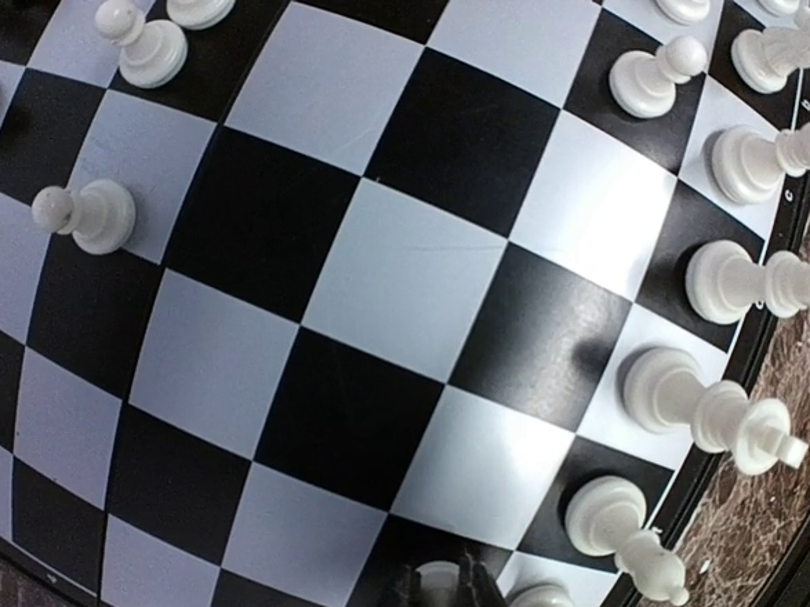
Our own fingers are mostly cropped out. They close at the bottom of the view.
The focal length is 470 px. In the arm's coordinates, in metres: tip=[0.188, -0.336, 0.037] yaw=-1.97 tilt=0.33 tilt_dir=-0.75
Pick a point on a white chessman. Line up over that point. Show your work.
White chessman: pixel (155, 47)
Spot straight below the gripper: (436, 562)
Error right in the image ≈ -0.057 m
Error up in the image ≈ 0.114 m
Image right, in the arm's axes = (cos(yaw), sin(yaw)) = (cos(-1.97), sin(-1.97)) = (-0.389, -0.921)
Image up, in the arm's axes = (-sin(yaw), cos(yaw)) = (0.921, -0.389)
Move = error right × image right + error up × image up = -0.057 × (-0.389, -0.921) + 0.114 × (0.921, -0.389) = (0.127, 0.008) m
Goal = tip + move = (0.188, -0.336) + (0.127, 0.008) = (0.315, -0.328) m
Length of the move = √(0.127² + 0.008²) = 0.127 m
Lined up to begin with (within 0.02 m)? 0.127 ≥ 0.02, so no
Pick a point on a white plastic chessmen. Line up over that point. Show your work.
White plastic chessmen: pixel (605, 516)
Spot straight below the gripper: (436, 562)
Error right in the image ≈ 0.036 m
Error up in the image ≈ 0.013 m
Image right, in the arm's axes = (cos(yaw), sin(yaw)) = (cos(-1.97), sin(-1.97)) = (-0.389, -0.921)
Image up, in the arm's axes = (-sin(yaw), cos(yaw)) = (0.921, -0.389)
Move = error right × image right + error up × image up = 0.036 × (-0.389, -0.921) + 0.013 × (0.921, -0.389) = (-0.002, -0.038) m
Goal = tip + move = (0.188, -0.336) + (-0.002, -0.038) = (0.186, -0.374) m
Length of the move = √((-0.002)² + (-0.038)²) = 0.038 m
Lined up to begin with (within 0.02 m)? 0.038 ≥ 0.02, so no
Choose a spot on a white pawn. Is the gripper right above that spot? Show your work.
White pawn: pixel (645, 79)
Spot straight below the gripper: (436, 562)
Error right in the image ≈ 0.044 m
Error up in the image ≈ 0.107 m
Image right, in the arm's axes = (cos(yaw), sin(yaw)) = (cos(-1.97), sin(-1.97)) = (-0.389, -0.921)
Image up, in the arm's axes = (-sin(yaw), cos(yaw)) = (0.921, -0.389)
Move = error right × image right + error up × image up = 0.044 × (-0.389, -0.921) + 0.107 × (0.921, -0.389) = (0.081, -0.082) m
Goal = tip + move = (0.188, -0.336) + (0.081, -0.082) = (0.269, -0.418) m
Length of the move = √(0.081² + (-0.082)²) = 0.115 m
Lined up (within 0.02 m)? 0.115 ≥ 0.02, so no
